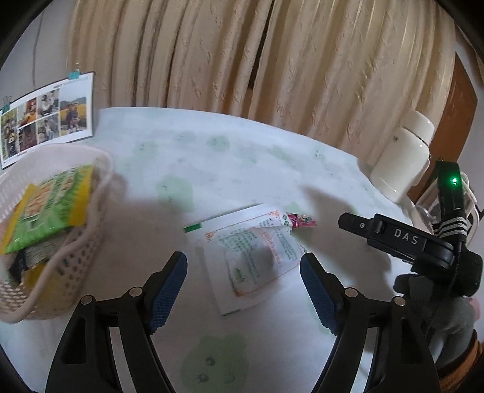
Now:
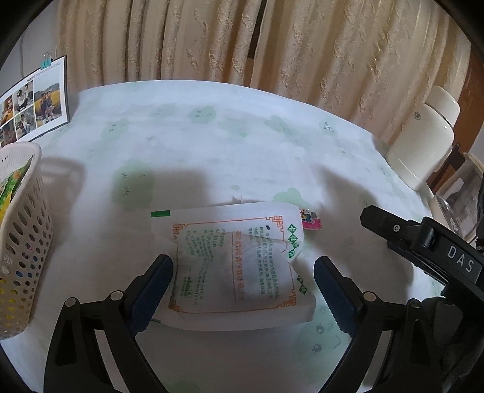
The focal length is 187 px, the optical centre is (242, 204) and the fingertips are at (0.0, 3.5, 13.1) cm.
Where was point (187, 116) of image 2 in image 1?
[206, 143]
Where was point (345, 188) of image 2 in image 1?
[333, 203]
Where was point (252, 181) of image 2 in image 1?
[265, 196]
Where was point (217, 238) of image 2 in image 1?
[240, 237]
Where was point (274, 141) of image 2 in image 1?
[277, 166]
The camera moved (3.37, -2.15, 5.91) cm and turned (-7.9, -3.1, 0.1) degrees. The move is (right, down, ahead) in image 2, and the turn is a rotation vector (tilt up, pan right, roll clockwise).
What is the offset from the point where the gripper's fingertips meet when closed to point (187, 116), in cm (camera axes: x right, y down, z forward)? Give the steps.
Match in image 1: (206, 143)
Lens distortion: too large to triangulate
Depth by eye ≈ 24.6 cm
Right of the camera ≈ -8.1 cm
Down from the camera ≈ -13.0 cm
Offset = (right, down, depth) − fingertips = (-8.1, -13.0, 24.6) − (0.0, 3.5, 13.1) = (-8.1, -16.5, 11.5) cm
Between the fingers? no
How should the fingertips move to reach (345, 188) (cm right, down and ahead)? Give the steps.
Match in image 1: (333, 203)
Lens distortion: too large to triangulate
Depth by eye ≈ 21.2 cm
Right of the camera ≈ 13.2 cm
Down from the camera ≈ -2.1 cm
Offset = (right, down, depth) − fingertips = (13.2, -2.1, 21.2) − (0.0, 3.5, 13.1) = (13.2, -5.6, 8.1) cm
Between the fingers? no
